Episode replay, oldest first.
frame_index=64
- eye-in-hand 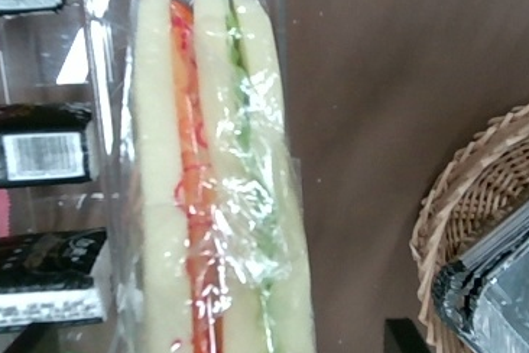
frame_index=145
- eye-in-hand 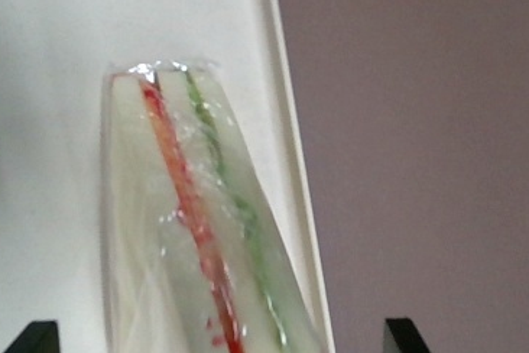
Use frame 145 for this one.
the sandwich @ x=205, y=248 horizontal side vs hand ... left
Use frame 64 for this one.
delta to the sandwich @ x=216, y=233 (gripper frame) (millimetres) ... left by 3 / up by 25 / forward by 5
